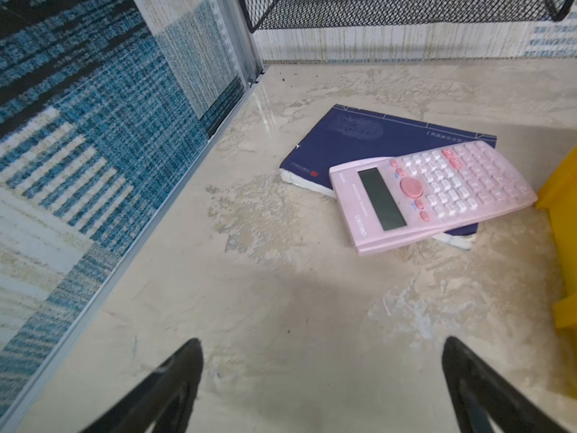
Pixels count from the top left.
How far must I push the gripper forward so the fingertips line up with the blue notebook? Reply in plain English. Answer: Close to 22.3 cm.
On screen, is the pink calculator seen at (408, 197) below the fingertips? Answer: No.
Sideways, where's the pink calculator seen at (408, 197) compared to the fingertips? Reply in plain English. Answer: Should be 7.2 cm to the right.
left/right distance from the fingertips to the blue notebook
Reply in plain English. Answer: About 3.9 cm to the right, I think.
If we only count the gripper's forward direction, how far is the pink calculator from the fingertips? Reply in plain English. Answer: Estimated 11.8 cm.
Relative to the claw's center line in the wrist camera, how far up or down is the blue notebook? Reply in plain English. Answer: 3.5 cm up in the wrist view.
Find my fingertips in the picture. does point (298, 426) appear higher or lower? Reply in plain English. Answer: In the picture, point (298, 426) appears lower than the fingertips.
